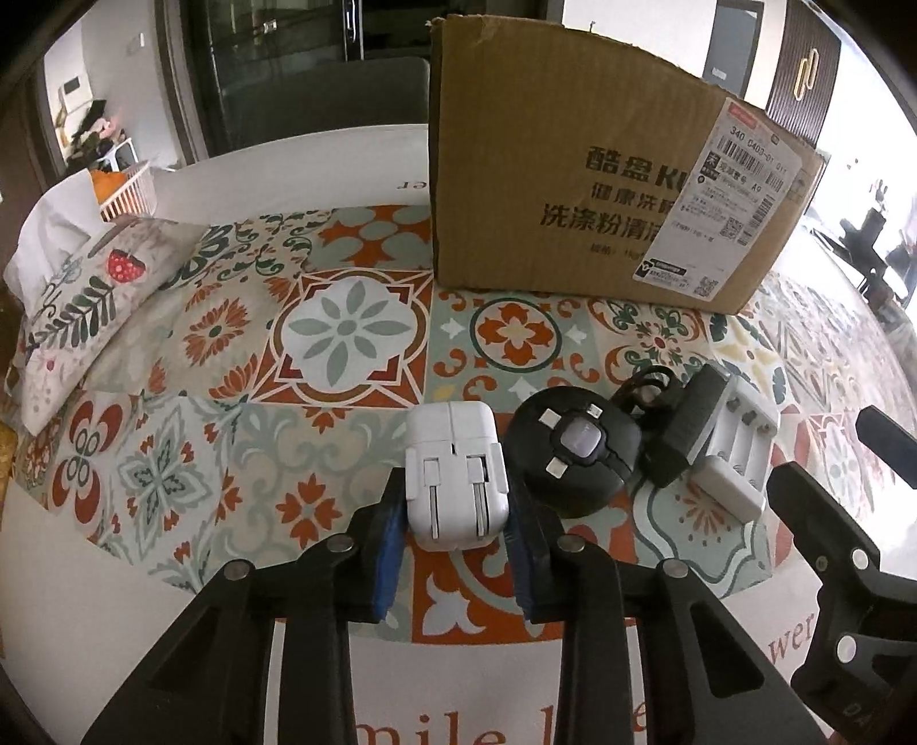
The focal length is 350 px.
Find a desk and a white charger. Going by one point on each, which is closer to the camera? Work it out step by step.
Desk: at (320, 167), depth ≈ 33.1 cm
White charger: at (456, 475), depth ≈ 9.9 cm
Compare the depths: 9.9 < 33.1
Answer: white charger
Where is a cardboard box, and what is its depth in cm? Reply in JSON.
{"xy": [573, 190], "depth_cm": 14.3}
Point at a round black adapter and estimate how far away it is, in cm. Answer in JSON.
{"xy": [575, 452], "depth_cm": 12.4}
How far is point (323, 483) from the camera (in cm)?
14.2
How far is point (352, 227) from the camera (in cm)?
24.8
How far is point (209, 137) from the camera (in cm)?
101.7
